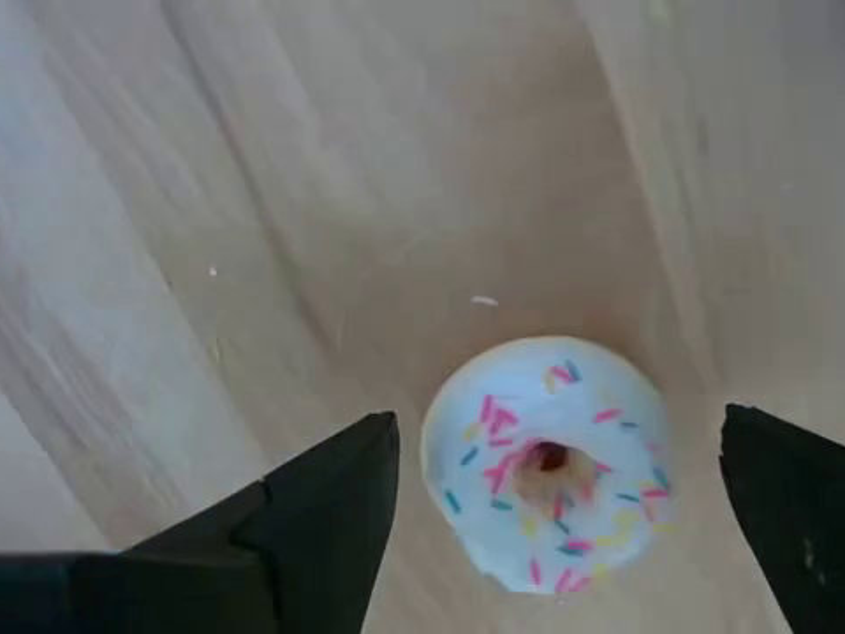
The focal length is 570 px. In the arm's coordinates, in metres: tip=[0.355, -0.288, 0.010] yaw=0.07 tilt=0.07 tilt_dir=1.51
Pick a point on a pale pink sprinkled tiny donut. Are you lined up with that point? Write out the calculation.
Pale pink sprinkled tiny donut: pixel (548, 467)
Going straight down, the gripper lands at: (555, 422)
Gap right in the image: about -0.002 m
Gap up in the image: about -0.005 m
Image right, in the arm's axes = (cos(yaw), sin(yaw)) = (cos(0.07), sin(0.07)) = (0.998, 0.070)
Image up, in the arm's axes = (-sin(yaw), cos(yaw)) = (-0.070, 0.998)
Move = gap right * image right + gap up * image up = -0.002 * (0.998, 0.070) + (-0.005) * (-0.070, 0.998) = (-0.002, -0.005) m
Goal = tip + move = (0.355, -0.288) + (-0.002, -0.005) = (0.353, -0.293) m
Distance to move = sqrt((-0.002)^2 + (-0.005)^2) = 0.005 m
Lined up (within 0.02 m)? 0.005 < 0.02, so yes
